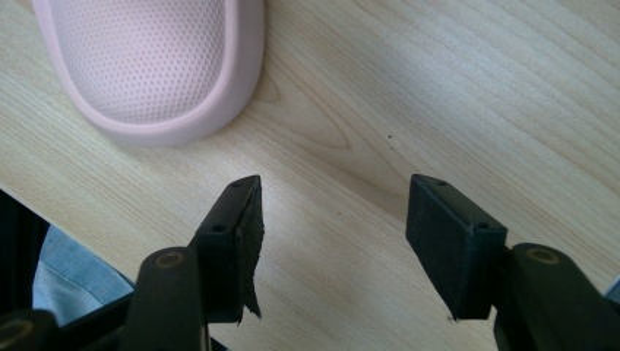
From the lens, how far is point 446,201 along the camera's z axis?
8.2cm

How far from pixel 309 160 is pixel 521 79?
0.10 metres

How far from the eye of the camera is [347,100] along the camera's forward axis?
0.15m

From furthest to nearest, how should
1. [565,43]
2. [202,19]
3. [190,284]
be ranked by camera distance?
1. [565,43]
2. [202,19]
3. [190,284]

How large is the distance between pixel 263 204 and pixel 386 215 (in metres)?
0.06

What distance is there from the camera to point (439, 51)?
0.473ft

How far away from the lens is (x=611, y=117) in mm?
144

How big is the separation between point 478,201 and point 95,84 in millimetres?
172

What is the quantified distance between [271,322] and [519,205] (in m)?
0.13

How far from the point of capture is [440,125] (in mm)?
147

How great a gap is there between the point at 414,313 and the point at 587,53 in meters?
0.14

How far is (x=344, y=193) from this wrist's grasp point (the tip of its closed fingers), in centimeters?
4.1

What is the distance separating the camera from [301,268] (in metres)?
0.16

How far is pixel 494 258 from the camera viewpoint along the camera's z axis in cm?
7.0

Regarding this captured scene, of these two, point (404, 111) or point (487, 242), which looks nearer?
point (487, 242)

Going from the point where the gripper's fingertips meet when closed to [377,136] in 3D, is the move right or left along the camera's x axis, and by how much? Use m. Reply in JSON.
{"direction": "right", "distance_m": 0.023}

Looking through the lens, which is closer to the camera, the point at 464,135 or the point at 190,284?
the point at 190,284

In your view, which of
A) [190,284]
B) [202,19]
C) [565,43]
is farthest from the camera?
[565,43]

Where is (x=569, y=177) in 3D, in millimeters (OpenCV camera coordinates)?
(122, 1, 147)

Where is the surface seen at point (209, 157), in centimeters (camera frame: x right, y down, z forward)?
(-4.8, -0.9, 15.3)

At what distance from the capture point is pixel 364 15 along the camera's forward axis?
0.14 meters

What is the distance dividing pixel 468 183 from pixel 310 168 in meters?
0.07

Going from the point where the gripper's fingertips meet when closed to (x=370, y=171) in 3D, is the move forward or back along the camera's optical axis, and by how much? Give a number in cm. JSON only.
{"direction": "forward", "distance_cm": 3.9}

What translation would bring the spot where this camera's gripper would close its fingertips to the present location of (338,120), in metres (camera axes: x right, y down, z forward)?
(0.005, -0.032, 0.037)

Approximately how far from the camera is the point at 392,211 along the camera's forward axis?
0.15 meters

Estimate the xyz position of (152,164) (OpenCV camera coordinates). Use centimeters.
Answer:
(-7.7, -0.5, 15.5)
